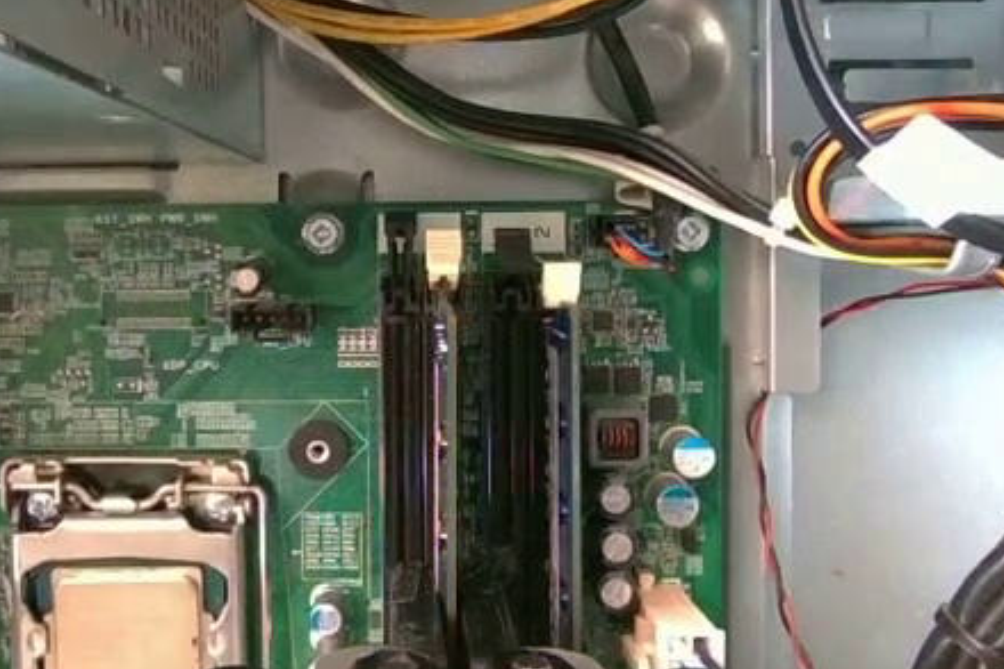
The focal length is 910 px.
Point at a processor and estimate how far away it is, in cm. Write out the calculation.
Pixel: (128, 640)
Edge pixels: (49, 647), (201, 647)
Apparent size = 201 - 49 = 152 px
True size ≈ 3.0 cm
Depth = focal length · true size / apparent size = 910 · 3.0 / 152 = 18.0 cm
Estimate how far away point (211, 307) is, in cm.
18.2
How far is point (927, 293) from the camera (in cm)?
19.1
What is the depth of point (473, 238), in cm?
17.1
